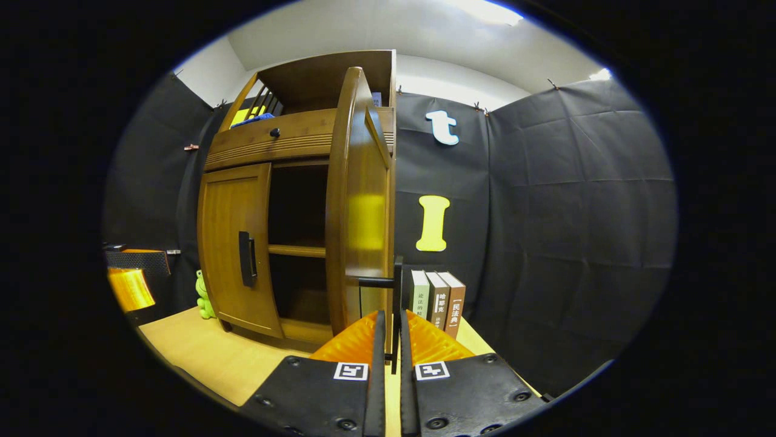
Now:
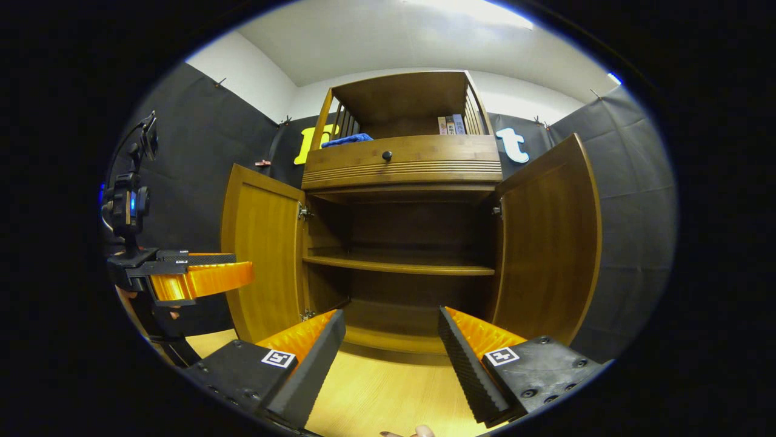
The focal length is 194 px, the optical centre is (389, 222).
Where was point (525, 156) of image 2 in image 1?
[454, 139]
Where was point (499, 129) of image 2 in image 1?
[430, 111]
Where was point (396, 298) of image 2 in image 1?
[307, 286]
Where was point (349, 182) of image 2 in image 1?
[240, 162]
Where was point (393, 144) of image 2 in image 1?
[287, 121]
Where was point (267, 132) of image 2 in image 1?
[200, 117]
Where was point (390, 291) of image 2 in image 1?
[300, 278]
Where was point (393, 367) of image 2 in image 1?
hidden
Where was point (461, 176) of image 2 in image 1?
hidden
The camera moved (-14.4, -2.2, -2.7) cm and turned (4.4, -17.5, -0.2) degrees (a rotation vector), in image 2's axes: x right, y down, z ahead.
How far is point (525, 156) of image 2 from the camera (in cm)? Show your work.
Match in image 1: (454, 139)
Lens distortion: too large to triangulate
Estimated depth ≈ 86.3 cm
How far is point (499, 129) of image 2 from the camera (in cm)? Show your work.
Match in image 1: (430, 111)
Lens distortion: too large to triangulate
Estimated depth ≈ 93.4 cm
